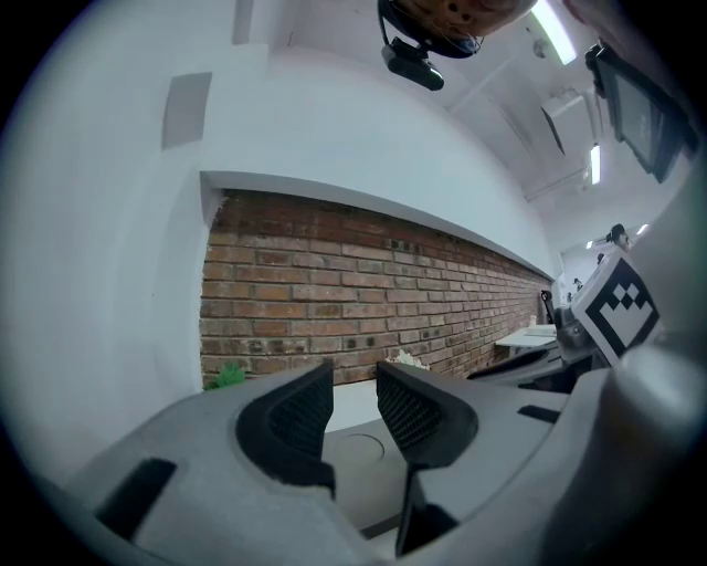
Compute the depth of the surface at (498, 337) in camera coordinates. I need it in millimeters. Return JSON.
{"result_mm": 1007}
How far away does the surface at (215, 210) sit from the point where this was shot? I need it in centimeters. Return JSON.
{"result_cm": 46.7}
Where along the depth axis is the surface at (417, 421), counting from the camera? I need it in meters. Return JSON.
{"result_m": 0.066}
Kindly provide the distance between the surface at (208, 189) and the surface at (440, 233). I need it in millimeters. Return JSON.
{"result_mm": 1086}
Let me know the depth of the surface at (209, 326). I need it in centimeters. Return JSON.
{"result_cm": 41.5}
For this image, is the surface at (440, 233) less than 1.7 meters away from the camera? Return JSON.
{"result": true}
